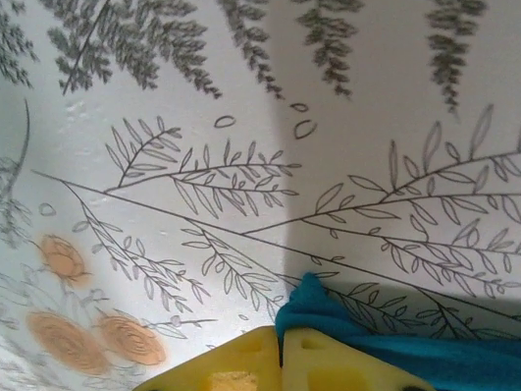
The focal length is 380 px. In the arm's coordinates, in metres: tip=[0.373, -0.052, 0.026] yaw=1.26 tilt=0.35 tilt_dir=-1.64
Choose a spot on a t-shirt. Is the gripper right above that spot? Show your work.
T-shirt: at (323, 308)
Spot straight below the gripper: (295, 313)
Offset right in the picture ~ 0.008 m
Offset up in the picture ~ 0.008 m
Picture right, in the arm's axes = (cos(yaw), sin(yaw)) = (cos(1.26), sin(1.26)) = (0.306, 0.952)
Picture up, in the arm's axes = (-sin(yaw), cos(yaw)) = (-0.952, 0.306)
Move = offset right * picture right + offset up * picture up = 0.008 * (0.306, 0.952) + 0.008 * (-0.952, 0.306) = (-0.005, 0.010) m
New position = tip + move = (0.373, -0.052) + (-0.005, 0.010) = (0.368, -0.042) m
Distance to move = sqrt((-0.005)**2 + 0.010**2) = 0.011 m
Lined up (within 0.02 m)? 0.011 < 0.02, so yes
